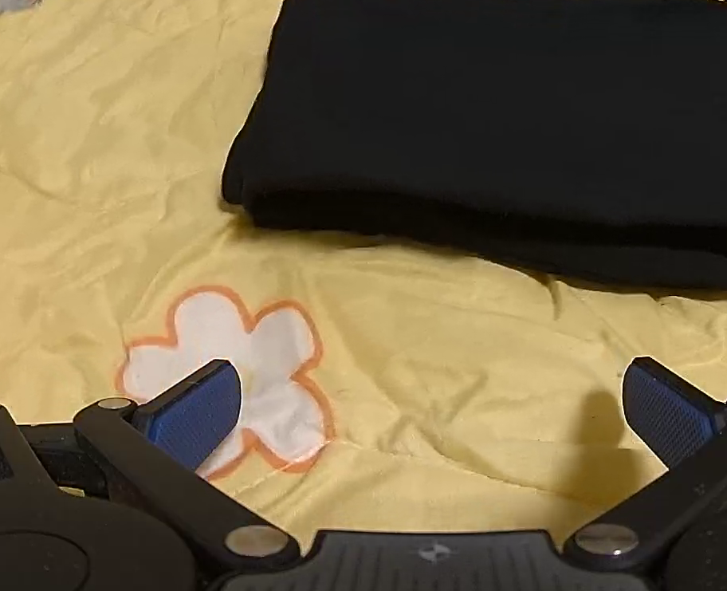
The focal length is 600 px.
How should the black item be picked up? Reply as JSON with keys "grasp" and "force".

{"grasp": "pinch the layers together at the near edge", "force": "gentle but firm"}

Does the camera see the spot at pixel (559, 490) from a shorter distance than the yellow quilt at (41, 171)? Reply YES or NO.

YES

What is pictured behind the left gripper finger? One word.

Flower

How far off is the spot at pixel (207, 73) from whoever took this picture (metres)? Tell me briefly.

It's roughly 0.279 m from the lens.

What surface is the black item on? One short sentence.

It is lying on wrinkled yellow fabric.

